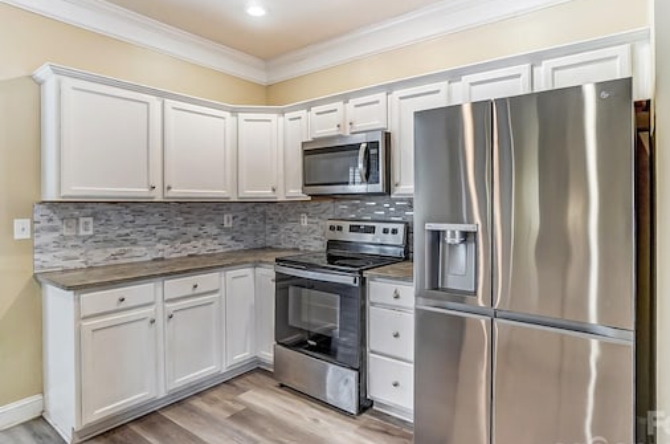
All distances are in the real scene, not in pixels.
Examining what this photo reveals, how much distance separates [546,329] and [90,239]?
2915 mm

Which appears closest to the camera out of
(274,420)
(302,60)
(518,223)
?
(518,223)

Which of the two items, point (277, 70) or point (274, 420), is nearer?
point (274, 420)

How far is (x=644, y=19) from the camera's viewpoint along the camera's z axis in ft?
7.10

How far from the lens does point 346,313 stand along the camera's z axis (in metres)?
2.71

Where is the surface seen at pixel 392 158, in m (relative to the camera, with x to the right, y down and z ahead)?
(0.42, -0.46, 2.88)

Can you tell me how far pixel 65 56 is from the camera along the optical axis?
2843 millimetres

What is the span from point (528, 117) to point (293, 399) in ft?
7.73

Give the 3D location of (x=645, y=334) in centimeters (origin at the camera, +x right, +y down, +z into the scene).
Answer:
(136, 49, 172)

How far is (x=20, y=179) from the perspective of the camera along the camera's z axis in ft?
8.74

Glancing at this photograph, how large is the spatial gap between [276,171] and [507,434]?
8.61ft

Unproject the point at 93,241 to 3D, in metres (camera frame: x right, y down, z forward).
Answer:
(-1.69, 0.13, 2.99)

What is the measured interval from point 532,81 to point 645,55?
1.73 ft

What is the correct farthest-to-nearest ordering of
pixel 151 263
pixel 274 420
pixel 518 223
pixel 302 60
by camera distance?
pixel 302 60 > pixel 151 263 > pixel 274 420 > pixel 518 223

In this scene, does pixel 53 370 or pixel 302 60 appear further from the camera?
pixel 302 60

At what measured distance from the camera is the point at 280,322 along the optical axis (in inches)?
122

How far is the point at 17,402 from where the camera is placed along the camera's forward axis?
8.81 feet

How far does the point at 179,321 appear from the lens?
2.87 metres

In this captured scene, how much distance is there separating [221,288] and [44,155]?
1416 mm

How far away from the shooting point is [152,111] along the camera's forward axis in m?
2.98

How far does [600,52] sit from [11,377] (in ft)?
12.7

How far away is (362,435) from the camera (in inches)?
95.8

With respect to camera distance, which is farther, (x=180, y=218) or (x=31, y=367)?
(x=180, y=218)
